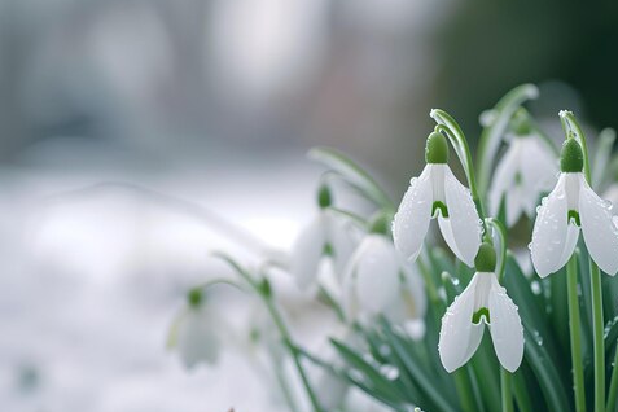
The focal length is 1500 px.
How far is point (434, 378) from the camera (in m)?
0.441
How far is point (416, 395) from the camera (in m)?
0.438
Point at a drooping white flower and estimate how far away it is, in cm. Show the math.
Location: (574, 219)
Endpoints: (568, 261), (569, 139)
Apparent size = √((569 - 568)² + (261 - 139)²) = 122 px
Physical size ≈ 2.8 cm
Depth = focal length × physical size / apparent size = 1500 × 2.8 / 122 = 34.4 cm
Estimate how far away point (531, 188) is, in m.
0.436
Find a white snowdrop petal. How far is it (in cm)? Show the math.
Location: (551, 232)
Endpoints: (544, 276), (561, 175)
Apparent size = √((561 - 544)² + (276 - 175)²) = 102 px
Physical size ≈ 2.4 cm
Depth = focal length × physical size / apparent size = 1500 × 2.4 / 102 = 35.3 cm
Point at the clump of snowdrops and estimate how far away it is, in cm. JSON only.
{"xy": [529, 297], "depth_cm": 41.1}
